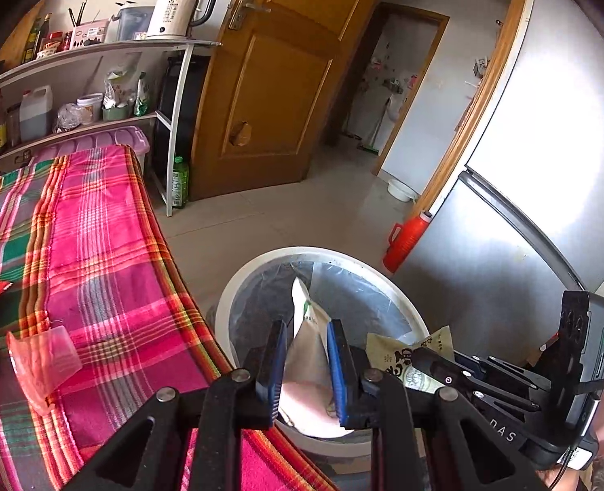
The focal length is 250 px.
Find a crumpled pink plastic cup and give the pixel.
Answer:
(42,365)

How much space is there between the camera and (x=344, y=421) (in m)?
0.061

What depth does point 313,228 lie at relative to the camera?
125.2 cm

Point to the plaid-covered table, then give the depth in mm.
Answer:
(107, 268), 146 mm

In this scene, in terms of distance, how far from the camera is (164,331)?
0.438 ft

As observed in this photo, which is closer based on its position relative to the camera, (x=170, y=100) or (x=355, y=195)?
(x=170, y=100)

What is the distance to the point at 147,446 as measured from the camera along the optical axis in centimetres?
3.8

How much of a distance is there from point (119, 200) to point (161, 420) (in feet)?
0.783

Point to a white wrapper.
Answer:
(309, 349)

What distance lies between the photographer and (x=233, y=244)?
0.979 m

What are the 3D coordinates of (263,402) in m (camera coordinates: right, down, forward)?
(-0.013, 0.050, 0.067)

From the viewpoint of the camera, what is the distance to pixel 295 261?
303mm

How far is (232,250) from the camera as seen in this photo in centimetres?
94.7

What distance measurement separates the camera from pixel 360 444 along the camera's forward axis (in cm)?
14.4

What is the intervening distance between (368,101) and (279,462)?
3.494 m

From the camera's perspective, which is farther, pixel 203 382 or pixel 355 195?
pixel 355 195

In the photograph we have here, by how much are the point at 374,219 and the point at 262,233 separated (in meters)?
0.847

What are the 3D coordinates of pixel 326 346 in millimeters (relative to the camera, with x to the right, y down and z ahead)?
(11, 47, 109)
